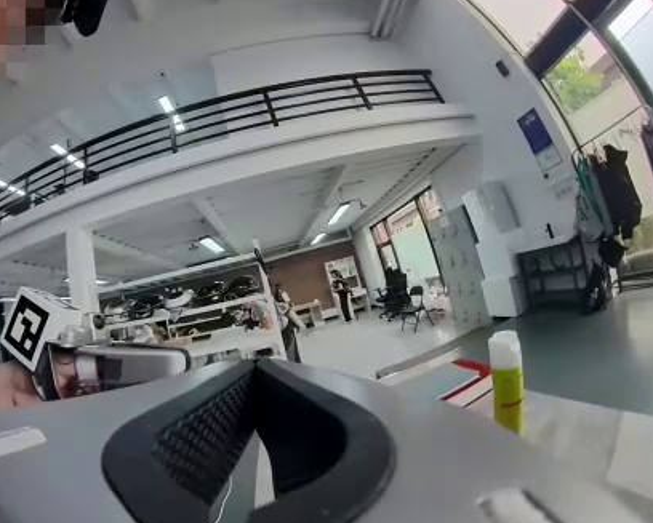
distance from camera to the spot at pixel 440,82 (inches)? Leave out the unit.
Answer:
126.4
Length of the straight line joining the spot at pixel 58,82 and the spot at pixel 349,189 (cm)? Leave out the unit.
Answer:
574.4
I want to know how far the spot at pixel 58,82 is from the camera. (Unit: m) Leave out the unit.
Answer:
1.778
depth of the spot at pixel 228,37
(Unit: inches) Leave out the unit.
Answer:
106.4
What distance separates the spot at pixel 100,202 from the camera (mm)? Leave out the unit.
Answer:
1884
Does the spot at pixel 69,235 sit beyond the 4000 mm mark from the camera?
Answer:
no
